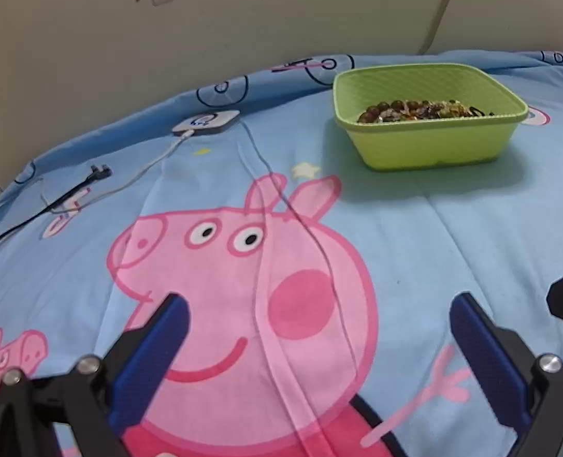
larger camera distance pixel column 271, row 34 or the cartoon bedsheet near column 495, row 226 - pixel column 271, row 34
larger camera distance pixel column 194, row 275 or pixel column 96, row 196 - pixel column 96, row 196
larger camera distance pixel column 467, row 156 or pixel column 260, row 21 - pixel column 260, row 21
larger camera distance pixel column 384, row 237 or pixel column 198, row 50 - pixel column 198, row 50
